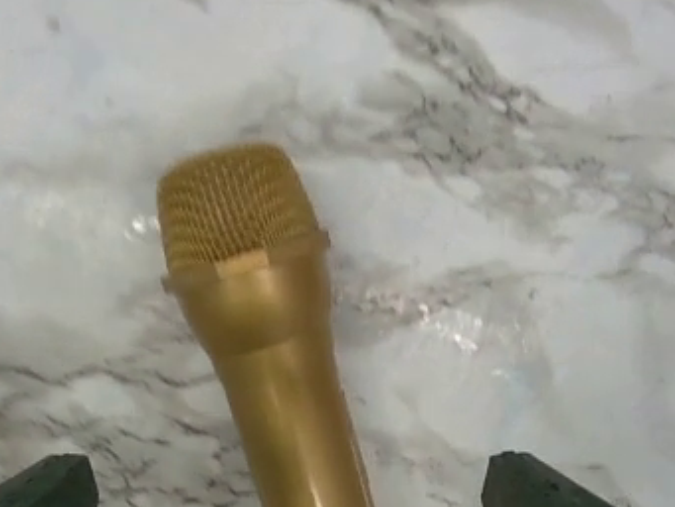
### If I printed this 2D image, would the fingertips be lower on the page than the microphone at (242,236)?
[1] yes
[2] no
[1]

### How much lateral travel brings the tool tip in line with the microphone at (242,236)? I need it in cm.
1.4 cm to the left

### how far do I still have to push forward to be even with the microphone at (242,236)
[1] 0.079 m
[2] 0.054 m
[1]

